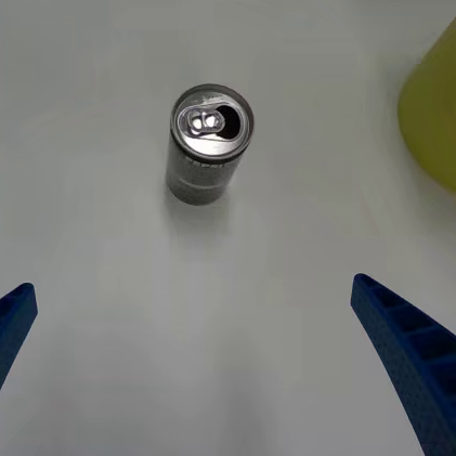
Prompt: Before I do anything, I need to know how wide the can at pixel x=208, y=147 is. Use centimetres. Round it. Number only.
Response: 5

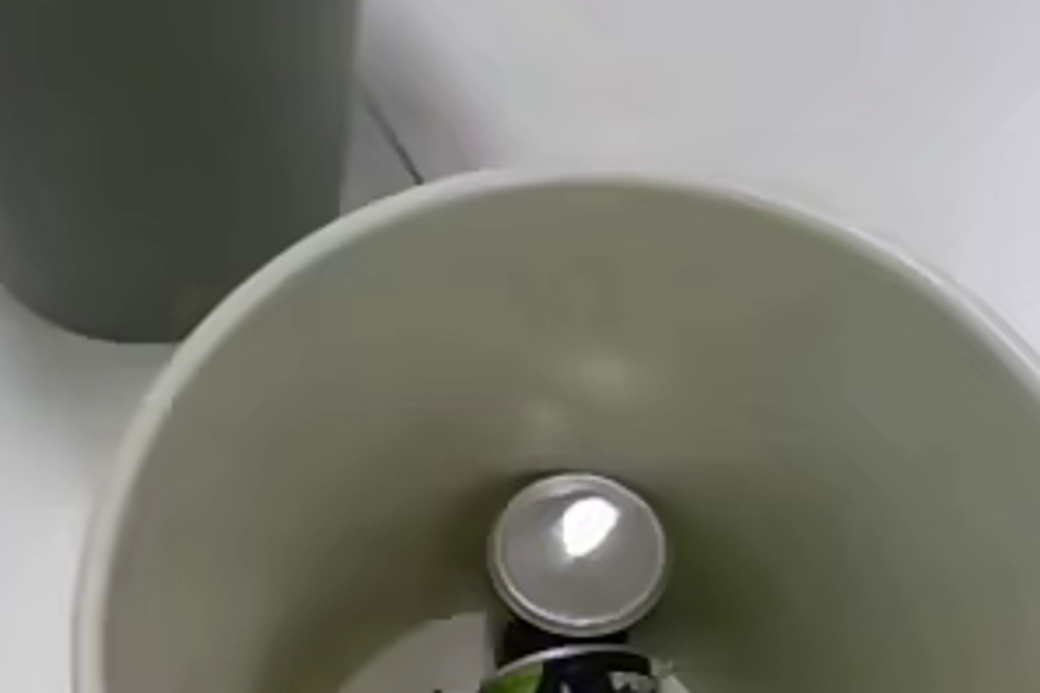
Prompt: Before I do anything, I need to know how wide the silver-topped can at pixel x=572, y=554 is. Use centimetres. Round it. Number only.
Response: 5

